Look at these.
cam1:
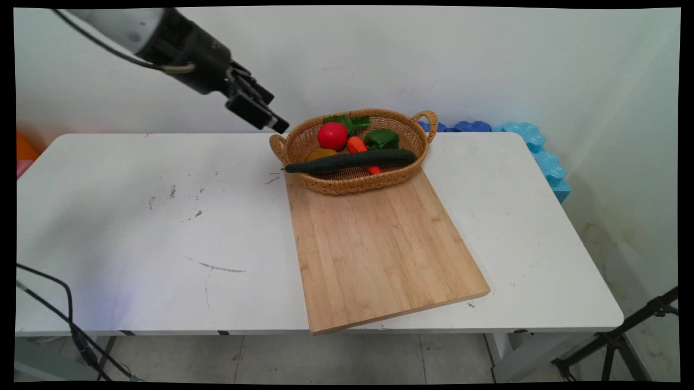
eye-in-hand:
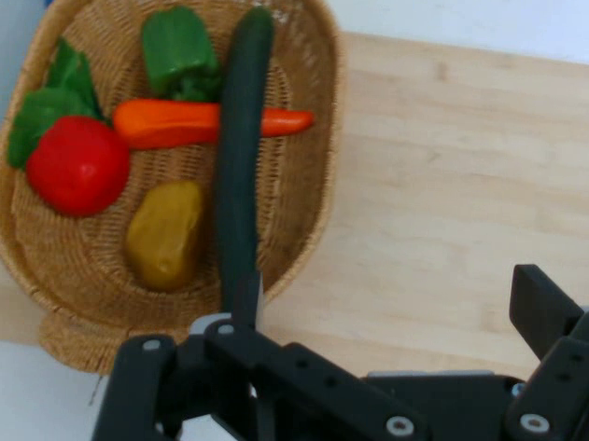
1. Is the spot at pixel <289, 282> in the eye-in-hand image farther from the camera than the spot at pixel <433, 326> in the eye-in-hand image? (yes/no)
No.
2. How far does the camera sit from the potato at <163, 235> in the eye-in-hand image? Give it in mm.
Approximately 435 mm.
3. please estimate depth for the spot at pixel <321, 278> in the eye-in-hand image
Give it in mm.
Approximately 486 mm.
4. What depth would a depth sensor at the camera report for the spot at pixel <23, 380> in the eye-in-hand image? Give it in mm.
Approximately 450 mm.
